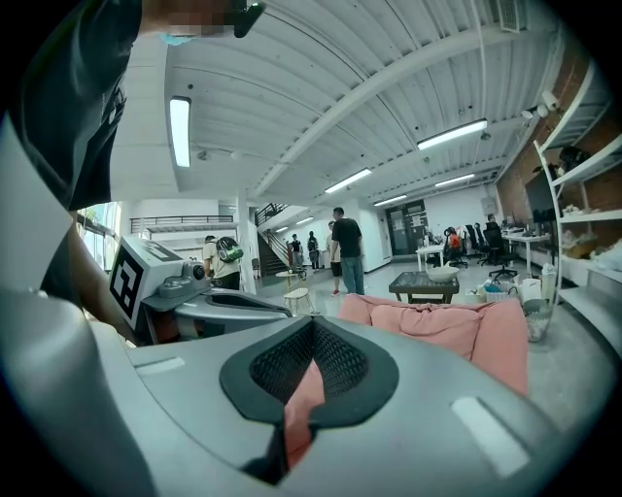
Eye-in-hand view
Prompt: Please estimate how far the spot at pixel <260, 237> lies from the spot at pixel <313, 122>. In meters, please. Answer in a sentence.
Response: The real-world distance between the spot at pixel <260, 237> and the spot at pixel <313, 122> is approximately 3.86 m.

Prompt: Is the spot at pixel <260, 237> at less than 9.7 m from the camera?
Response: Yes

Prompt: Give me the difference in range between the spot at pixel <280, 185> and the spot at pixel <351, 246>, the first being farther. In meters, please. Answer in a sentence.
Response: Behind the spot at pixel <351, 246>, at a greater camera distance, sits the spot at pixel <280, 185>, by 1.28 m.

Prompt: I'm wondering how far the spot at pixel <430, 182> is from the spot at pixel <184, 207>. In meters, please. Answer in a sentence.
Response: The distance separating the spot at pixel <184, 207> and the spot at pixel <430, 182> is roughly 8.18 m.

